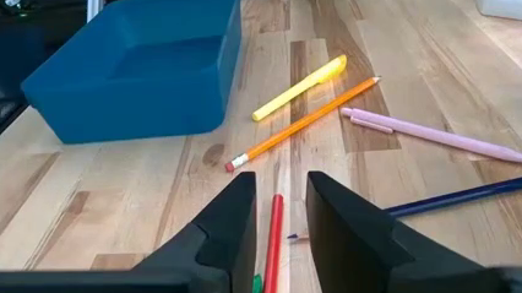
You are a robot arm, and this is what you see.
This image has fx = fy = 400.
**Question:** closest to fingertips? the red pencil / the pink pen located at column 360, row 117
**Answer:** The red pencil

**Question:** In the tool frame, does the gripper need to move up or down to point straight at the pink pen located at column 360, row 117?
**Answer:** Down

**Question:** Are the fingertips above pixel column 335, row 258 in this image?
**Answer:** Yes

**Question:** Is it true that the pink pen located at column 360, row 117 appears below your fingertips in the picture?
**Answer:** No

